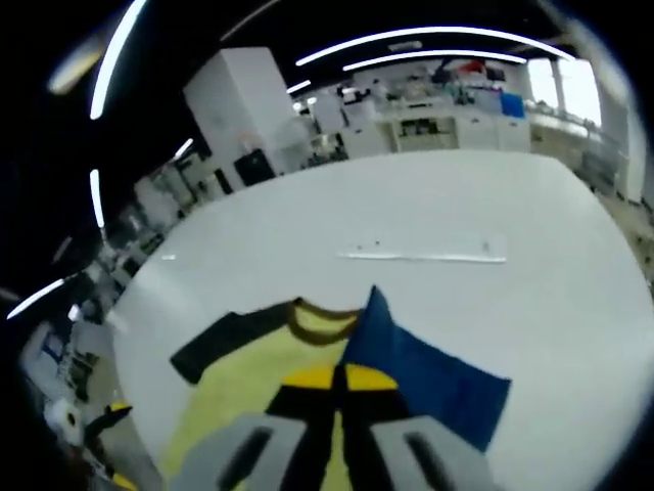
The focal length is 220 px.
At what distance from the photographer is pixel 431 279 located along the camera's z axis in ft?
0.990

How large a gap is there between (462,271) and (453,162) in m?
0.492

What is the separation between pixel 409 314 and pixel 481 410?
162 mm

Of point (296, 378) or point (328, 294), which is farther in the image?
point (328, 294)

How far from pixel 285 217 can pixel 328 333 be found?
453mm

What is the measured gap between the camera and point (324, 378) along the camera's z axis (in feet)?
0.294

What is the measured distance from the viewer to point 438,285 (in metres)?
0.290

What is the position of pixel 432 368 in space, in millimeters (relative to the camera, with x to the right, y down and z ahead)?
(111, 116, 208)

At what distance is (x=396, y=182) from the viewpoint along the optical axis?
0.572 metres

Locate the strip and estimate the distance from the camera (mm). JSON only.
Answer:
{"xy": [425, 252], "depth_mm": 344}

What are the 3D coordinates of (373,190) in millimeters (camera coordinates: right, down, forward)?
(107, -214, 574)

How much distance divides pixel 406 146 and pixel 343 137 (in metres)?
2.346

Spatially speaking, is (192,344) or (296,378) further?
(192,344)

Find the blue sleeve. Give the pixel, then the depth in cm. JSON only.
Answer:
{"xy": [425, 373], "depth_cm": 20.7}

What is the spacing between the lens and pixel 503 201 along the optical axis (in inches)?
14.41

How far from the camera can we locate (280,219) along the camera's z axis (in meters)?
0.638

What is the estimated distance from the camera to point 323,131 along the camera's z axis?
2.014m

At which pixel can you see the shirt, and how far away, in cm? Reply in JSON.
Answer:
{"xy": [240, 384], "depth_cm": 26.6}

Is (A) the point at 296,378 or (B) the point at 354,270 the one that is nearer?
(A) the point at 296,378

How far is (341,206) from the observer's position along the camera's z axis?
0.567m

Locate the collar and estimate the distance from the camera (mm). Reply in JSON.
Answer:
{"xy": [317, 317], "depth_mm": 315}
